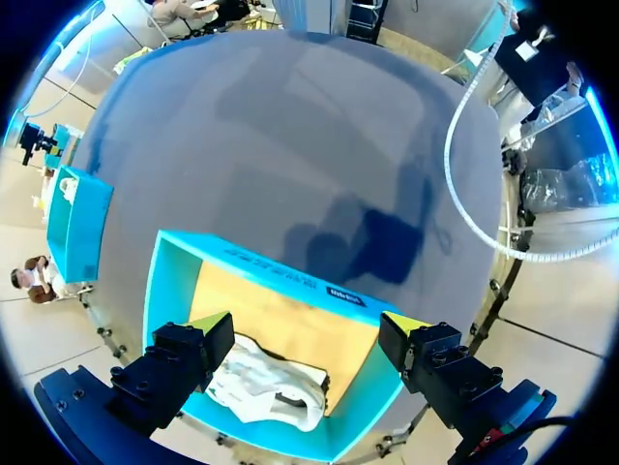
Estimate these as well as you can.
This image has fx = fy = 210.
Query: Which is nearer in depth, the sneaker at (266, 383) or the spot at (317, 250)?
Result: sneaker at (266, 383)
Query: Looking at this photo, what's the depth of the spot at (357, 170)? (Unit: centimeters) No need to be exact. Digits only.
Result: 35
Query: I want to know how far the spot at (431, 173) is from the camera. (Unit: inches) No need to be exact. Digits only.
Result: 14
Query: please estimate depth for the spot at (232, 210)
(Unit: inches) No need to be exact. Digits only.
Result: 14
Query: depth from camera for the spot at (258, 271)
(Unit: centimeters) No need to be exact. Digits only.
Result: 24
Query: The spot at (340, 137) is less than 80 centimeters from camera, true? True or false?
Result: True
